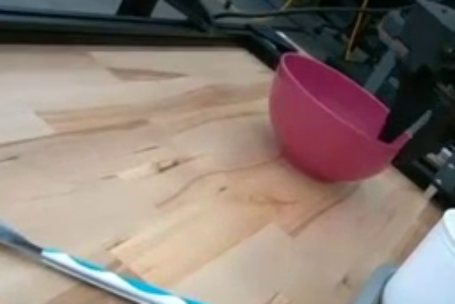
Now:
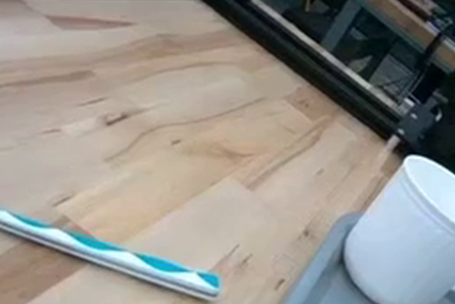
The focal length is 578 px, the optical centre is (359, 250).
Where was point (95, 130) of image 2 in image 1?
[148, 177]
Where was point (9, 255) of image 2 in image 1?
[66, 296]
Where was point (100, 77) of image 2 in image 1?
[155, 126]
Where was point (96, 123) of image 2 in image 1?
[150, 170]
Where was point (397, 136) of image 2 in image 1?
[434, 185]
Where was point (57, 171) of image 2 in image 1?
[113, 216]
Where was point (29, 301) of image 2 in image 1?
out of view
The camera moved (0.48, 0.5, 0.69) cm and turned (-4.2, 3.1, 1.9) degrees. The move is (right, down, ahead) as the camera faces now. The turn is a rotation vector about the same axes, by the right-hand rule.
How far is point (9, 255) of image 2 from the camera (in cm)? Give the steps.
Match in image 1: (66, 296)
Lens distortion: small
Corrected for the turn = (66, 296) rotated by (4.2, -3.1, -1.9) degrees = (28, 265)
Disparity in x = 28 − 9 = 19 px
Pixels from centre = 28 − 359 = -331 px
Depth = (focal length × move right − pixels from centre × move ahead) / disparity = (578 × 0.48 − (-331) × 0.69) / 19 = (277.44 − (-228.39)) / 19 = 505.83 / 19 = 26.6 cm
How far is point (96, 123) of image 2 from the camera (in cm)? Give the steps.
Match in image 1: (150, 170)
Lens distortion: small
Corrected for the turn = (150, 170) rotated by (4.2, -3.1, -1.9) degrees = (108, 132)
Disparity in x = 108 − 96 = 12 px
Pixels from centre = 108 − 359 = -251 px
Depth = (focal length × move right − pixels from centre × move ahead) / disparity = (578 × 0.48 − (-251) × 0.69) / 12 = (277.44 − (-173.19)) / 12 = 450.63 / 12 = 37.6 cm
